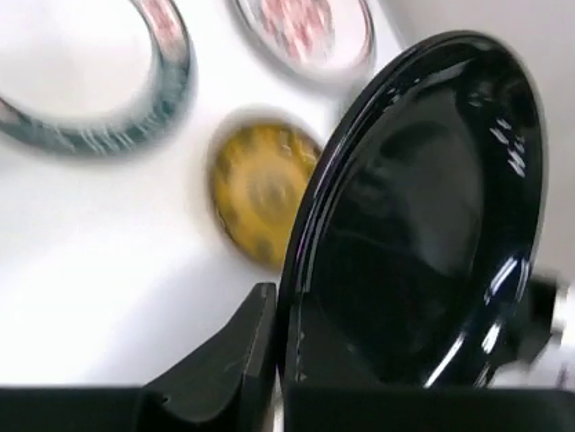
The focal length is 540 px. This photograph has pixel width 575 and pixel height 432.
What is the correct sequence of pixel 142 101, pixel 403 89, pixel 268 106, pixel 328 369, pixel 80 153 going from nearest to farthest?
pixel 328 369 < pixel 403 89 < pixel 80 153 < pixel 142 101 < pixel 268 106

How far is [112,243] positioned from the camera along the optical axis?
40.4 centimetres

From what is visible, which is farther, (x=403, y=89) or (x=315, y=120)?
(x=315, y=120)

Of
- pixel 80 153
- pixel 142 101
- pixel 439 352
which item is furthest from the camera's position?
pixel 142 101

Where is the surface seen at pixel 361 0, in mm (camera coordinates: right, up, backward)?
(90, 257, -654)

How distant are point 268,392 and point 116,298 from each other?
0.313m

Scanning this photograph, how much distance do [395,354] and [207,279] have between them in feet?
0.880

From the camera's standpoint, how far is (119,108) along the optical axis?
43.2 centimetres

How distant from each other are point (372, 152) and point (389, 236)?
0.032 metres

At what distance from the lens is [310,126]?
566 millimetres

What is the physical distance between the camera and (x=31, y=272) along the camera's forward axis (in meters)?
0.365

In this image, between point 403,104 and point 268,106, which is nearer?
point 403,104

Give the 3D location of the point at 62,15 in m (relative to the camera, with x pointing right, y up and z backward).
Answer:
(-0.172, 0.153, -0.425)

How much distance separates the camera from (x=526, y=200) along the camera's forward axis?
217 millimetres

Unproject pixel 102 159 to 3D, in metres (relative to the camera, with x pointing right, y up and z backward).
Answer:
(-0.140, 0.042, -0.417)

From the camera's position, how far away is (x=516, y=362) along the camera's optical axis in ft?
1.490

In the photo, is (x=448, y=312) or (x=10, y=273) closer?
(x=448, y=312)

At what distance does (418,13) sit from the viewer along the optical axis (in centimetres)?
75.2

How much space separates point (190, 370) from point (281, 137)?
44.8cm

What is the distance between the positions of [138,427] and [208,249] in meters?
0.416

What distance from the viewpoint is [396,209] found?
0.180m

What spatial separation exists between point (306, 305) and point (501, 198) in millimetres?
124

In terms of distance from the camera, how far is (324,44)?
607 mm
